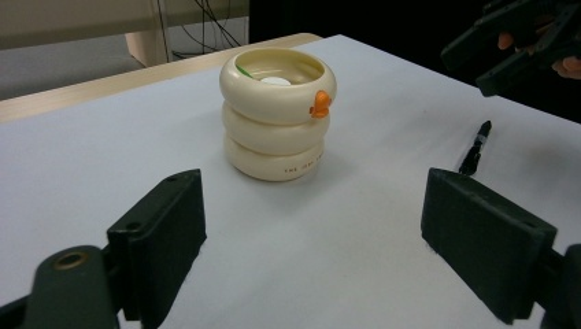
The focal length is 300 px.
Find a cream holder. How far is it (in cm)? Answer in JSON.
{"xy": [274, 113], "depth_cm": 23.0}
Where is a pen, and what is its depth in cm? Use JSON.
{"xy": [469, 166], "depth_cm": 32.2}
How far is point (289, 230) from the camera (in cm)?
24.5
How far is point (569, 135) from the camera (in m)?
0.410
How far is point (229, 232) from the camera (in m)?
0.238
